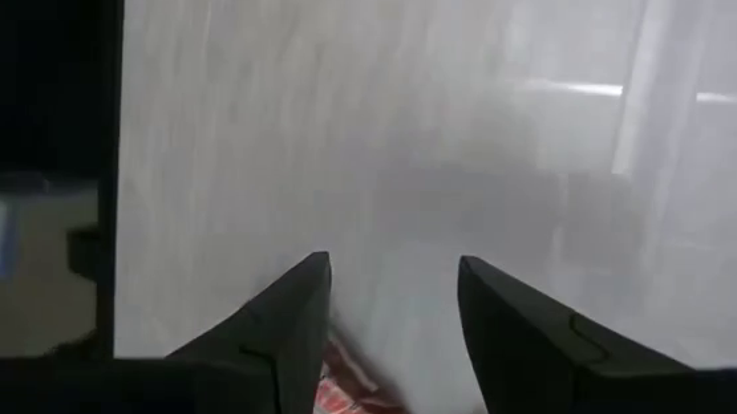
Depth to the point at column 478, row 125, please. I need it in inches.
Somewhere near 6.9 inches.
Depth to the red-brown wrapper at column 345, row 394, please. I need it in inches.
Somewhere near 7.4 inches.
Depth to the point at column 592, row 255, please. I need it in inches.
Somewhere near 6.7 inches.
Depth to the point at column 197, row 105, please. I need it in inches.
Somewhere near 8.3 inches.
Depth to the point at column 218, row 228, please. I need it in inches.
Somewhere near 8.5 inches.
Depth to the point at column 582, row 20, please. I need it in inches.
Somewhere near 6.3 inches.
